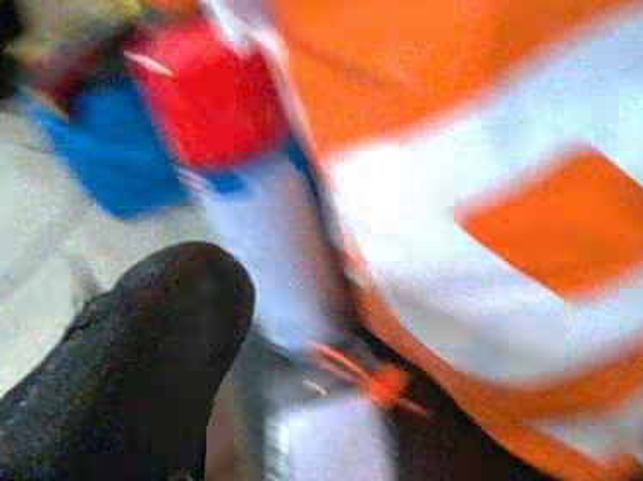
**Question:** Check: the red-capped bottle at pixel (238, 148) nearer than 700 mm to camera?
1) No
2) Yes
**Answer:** 2

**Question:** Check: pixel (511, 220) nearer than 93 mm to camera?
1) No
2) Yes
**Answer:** 1

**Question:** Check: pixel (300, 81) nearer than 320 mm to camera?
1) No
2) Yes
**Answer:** 2

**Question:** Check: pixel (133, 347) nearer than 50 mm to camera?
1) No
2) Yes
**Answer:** 1

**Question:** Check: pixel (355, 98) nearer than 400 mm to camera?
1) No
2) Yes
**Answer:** 2

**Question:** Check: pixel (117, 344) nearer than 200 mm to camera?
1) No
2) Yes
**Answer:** 2

